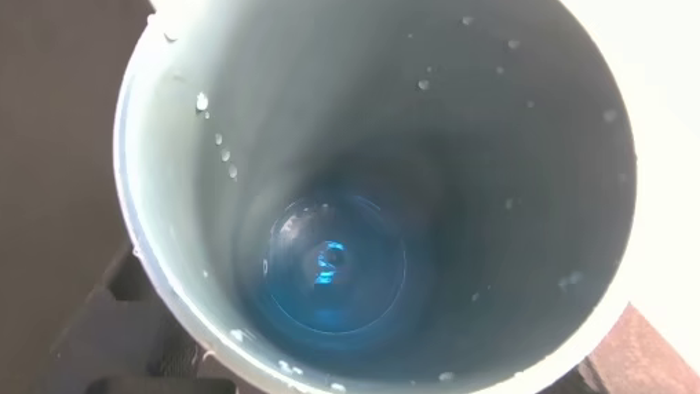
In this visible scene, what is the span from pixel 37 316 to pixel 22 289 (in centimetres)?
2.1

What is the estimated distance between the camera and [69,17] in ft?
1.036

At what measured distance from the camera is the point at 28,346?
0.273m

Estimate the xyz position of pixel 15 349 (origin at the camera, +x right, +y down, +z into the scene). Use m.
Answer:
(-0.211, 0.096, 0.265)

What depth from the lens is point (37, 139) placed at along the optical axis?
0.287m

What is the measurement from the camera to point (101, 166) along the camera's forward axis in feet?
1.099

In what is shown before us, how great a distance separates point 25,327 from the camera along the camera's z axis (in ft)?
0.890

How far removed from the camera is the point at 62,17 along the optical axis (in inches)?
12.23

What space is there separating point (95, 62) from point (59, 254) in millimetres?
152

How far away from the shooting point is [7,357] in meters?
0.260

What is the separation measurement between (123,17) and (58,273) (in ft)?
0.727

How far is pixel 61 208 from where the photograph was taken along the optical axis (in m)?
0.301

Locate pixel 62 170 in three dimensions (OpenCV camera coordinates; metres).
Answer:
(-0.206, -0.019, 0.303)

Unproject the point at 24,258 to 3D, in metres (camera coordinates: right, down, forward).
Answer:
(-0.212, 0.040, 0.273)

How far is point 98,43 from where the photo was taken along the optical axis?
34.0cm
